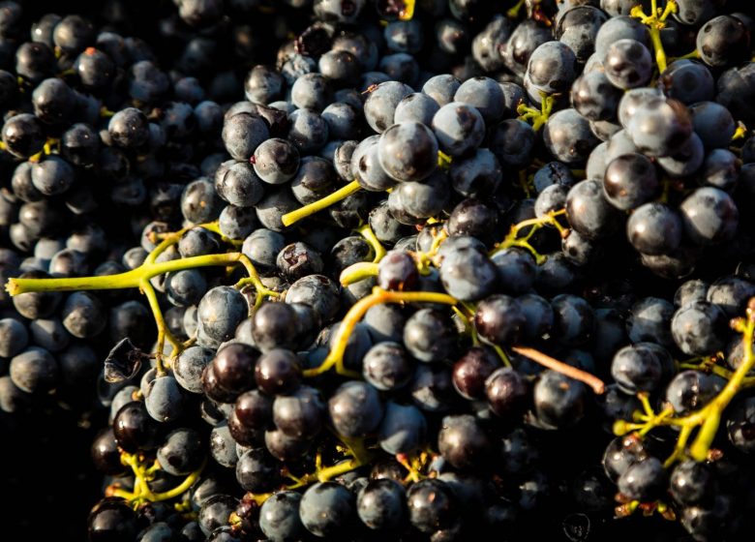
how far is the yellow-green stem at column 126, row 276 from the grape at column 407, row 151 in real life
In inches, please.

I'd say 3.3 in.

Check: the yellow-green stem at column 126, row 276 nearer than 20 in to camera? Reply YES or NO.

YES.

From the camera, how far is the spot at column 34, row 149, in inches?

The camera is 11.2 in from the spot at column 34, row 149.

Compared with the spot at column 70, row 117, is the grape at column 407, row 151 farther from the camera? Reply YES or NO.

NO.

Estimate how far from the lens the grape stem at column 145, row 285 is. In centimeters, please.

Its depth is about 27.3 cm.

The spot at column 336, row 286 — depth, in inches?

Roughly 10.2 in from the viewpoint.

